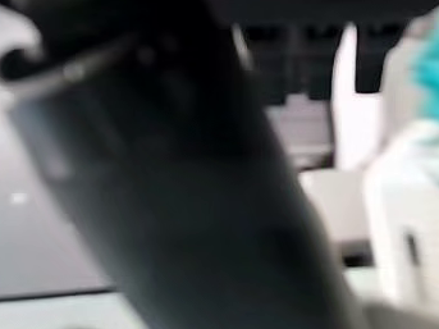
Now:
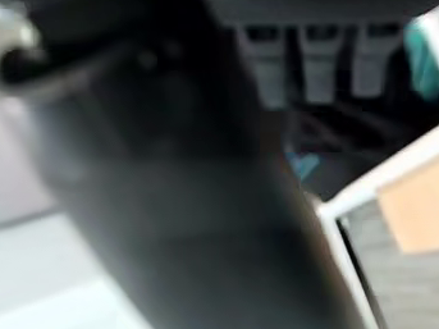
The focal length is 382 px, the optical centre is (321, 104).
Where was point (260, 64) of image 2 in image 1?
moved
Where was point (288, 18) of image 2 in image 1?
on the gripper
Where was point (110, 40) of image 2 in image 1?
on the gripper
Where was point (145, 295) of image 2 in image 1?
on the gripper
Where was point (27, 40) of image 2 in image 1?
on the gripper
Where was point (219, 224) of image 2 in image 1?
on the gripper
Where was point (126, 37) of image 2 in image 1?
on the gripper
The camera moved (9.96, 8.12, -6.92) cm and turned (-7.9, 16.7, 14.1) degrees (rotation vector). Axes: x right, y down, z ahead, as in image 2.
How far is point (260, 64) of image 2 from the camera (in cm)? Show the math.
In image 1: it moved, so can't triangulate
Depth by eye ≈ 11.1 cm
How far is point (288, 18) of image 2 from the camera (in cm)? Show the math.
In image 1: it moves with the camera, so can't triangulate
Depth by eye ≈ 7.3 cm
